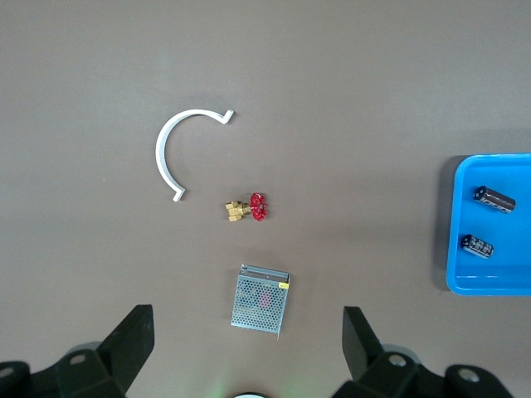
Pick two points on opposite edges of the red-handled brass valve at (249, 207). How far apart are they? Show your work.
Real size: about 7.5 cm
Edge pixels: (226, 207), (265, 207)
Size in pixels = 265 - 226 = 39 px
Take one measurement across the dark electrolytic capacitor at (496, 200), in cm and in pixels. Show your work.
Real size: about 7.0 cm
Edge pixels: (475, 190), (513, 208)
Size in pixels = sqrt((513 - 475)^2 + (208 - 190)^2) = 42 px
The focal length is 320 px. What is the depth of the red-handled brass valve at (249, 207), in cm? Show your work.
Distance = focal length * real size / size in pixels = 320 * 7.5 / 39 = 61.5 cm
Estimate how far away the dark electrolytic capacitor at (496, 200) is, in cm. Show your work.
Distance = focal length * real size / size in pixels = 320 * 7.0 / 42 = 53.3 cm
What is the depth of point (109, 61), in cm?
58.7
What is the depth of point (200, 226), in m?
0.64
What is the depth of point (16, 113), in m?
0.62
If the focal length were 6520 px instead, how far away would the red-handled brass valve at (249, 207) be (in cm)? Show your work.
Distance = focal length * real size / size in pixels = 6520 * 7.5 / 39 = 1253.8 cm
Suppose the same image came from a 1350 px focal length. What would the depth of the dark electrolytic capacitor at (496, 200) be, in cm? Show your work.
Distance = focal length * real size / size in pixels = 1350 * 7.0 / 42 = 225.0 cm
